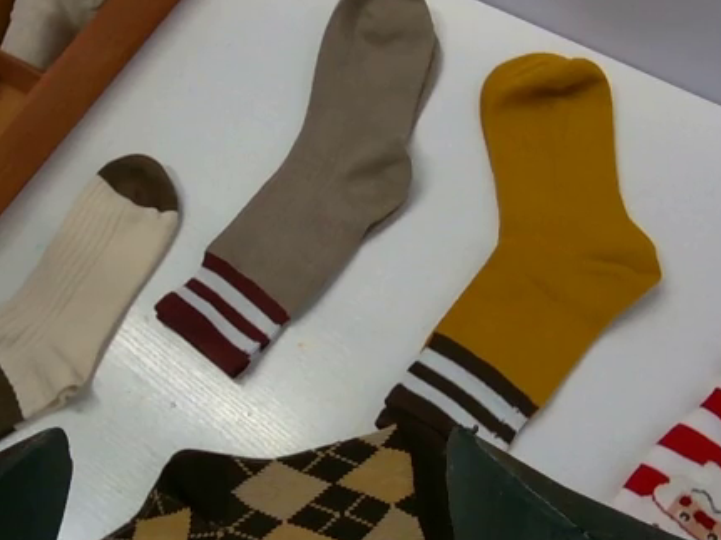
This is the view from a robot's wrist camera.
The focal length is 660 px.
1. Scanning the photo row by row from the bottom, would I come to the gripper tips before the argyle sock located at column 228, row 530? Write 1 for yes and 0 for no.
0
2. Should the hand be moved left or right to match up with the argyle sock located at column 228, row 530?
left
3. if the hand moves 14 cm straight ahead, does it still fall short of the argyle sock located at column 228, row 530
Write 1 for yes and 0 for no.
0
